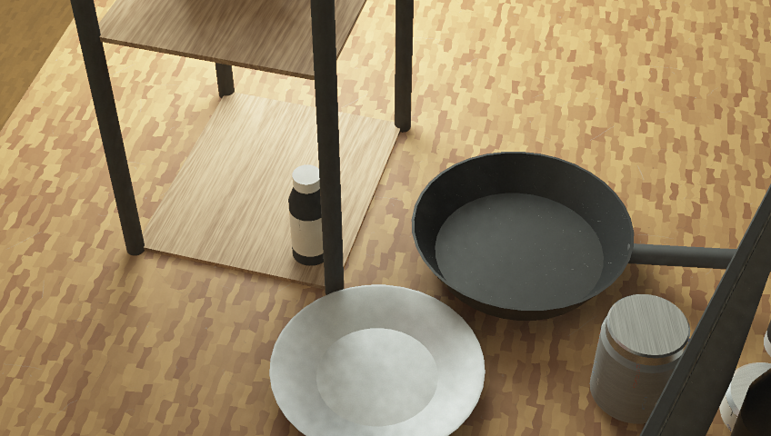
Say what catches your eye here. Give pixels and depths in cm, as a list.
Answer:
- bottle [305,216]: 122.9 cm
- jar [637,355]: 107.4 cm

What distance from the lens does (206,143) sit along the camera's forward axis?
1424 millimetres

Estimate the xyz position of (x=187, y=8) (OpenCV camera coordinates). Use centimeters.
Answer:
(-19.0, -20.1, 113.0)

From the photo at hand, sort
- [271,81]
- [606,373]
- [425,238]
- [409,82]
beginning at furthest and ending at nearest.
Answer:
1. [271,81]
2. [409,82]
3. [425,238]
4. [606,373]

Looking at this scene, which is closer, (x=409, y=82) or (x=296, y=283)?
(x=296, y=283)

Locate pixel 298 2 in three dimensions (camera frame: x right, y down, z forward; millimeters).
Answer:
(-84, -209, 1138)

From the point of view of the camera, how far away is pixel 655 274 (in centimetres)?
128.4

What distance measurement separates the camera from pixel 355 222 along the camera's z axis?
52.40 inches

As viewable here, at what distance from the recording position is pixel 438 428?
1.12 metres

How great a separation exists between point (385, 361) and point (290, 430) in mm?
122

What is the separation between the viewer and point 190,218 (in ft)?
4.38

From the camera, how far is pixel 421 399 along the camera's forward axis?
3.811 ft

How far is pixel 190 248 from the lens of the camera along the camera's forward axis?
130.1 centimetres

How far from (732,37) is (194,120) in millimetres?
726

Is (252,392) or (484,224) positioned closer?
(252,392)

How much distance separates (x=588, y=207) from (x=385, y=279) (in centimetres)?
25.0

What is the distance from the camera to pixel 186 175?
138.4 centimetres

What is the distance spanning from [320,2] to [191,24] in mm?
180
